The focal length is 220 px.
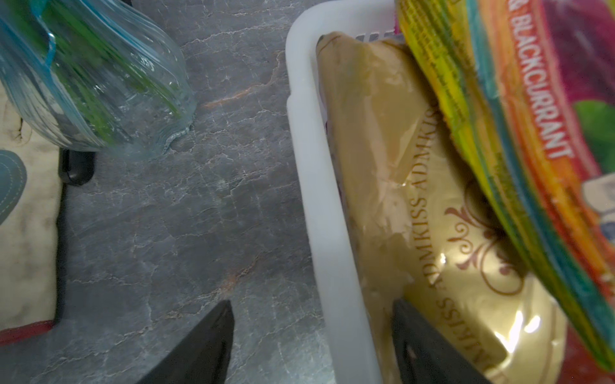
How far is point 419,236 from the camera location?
0.278ft

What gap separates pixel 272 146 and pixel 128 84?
0.117m

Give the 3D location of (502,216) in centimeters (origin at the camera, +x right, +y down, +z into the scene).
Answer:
(6.5, 0.9, 7.3)

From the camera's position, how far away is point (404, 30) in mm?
96

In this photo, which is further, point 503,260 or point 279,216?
point 279,216

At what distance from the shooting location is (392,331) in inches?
3.62

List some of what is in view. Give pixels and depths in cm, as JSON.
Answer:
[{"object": "gold bag", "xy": [398, 198], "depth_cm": 8.8}]

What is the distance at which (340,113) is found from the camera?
0.351ft

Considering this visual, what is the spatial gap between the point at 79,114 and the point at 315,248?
0.569 ft

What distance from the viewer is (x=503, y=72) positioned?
0.230 feet

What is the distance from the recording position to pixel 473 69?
0.075 m

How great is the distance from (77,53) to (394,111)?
0.611 feet

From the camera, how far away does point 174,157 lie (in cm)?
21.0

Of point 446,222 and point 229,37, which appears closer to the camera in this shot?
point 446,222

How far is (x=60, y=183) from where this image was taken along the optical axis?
189 millimetres

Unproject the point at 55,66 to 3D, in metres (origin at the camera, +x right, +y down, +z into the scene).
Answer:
(-0.149, -0.067, 0.126)

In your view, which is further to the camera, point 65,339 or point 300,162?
point 65,339

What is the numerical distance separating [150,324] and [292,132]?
18.2cm
